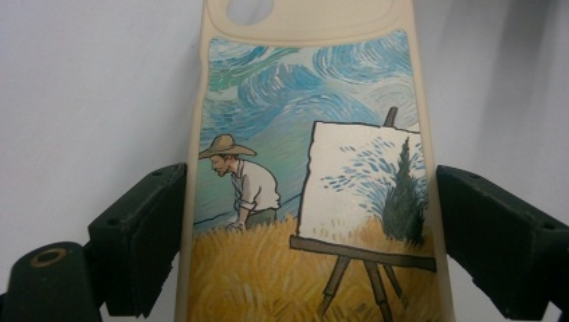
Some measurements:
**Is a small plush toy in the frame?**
No

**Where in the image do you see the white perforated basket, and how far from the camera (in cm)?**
Not found

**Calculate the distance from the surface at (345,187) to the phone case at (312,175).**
About 1.0 centimetres

